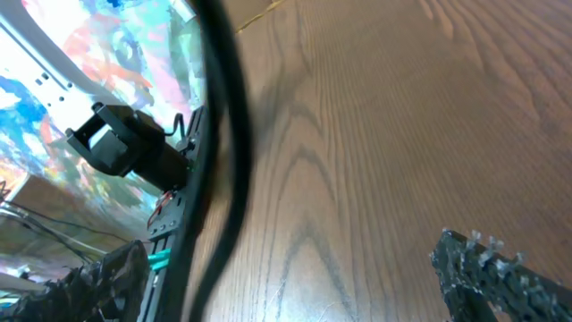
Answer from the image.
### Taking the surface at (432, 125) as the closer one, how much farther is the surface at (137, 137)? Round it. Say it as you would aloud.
seven centimetres

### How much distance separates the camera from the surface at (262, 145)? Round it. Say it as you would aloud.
forty-three centimetres

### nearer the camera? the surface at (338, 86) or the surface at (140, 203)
the surface at (338, 86)

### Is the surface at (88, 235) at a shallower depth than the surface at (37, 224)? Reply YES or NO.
NO

